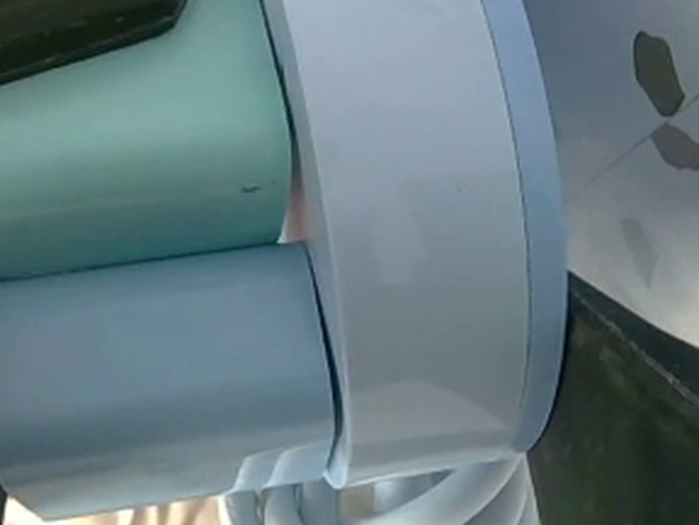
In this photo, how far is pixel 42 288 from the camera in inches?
4.50

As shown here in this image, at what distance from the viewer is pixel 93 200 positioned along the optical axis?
0.359ft

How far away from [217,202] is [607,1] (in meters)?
0.065

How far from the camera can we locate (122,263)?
11.8 centimetres

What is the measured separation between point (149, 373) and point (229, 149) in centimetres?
2.8

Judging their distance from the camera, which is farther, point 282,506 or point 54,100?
point 282,506

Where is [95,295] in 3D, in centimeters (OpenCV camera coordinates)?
(-3.1, 0.4, 11.4)

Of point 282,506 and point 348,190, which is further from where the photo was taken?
point 282,506

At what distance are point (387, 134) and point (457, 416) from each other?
35mm

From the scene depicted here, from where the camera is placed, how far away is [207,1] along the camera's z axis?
117mm

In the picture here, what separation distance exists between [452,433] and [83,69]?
6.2 centimetres

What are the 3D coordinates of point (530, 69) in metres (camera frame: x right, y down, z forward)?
(0.020, -0.021, 0.105)

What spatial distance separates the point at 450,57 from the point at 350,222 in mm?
21

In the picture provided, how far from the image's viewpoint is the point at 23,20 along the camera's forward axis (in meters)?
0.105

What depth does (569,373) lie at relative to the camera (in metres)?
0.120

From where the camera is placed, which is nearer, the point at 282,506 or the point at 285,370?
the point at 285,370

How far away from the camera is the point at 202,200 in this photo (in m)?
0.112

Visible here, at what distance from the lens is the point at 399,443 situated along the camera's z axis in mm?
118

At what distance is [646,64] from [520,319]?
50 mm

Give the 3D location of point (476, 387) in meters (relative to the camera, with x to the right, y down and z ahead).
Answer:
(0.015, 0.014, 0.114)

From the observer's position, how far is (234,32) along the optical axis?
4.51 inches
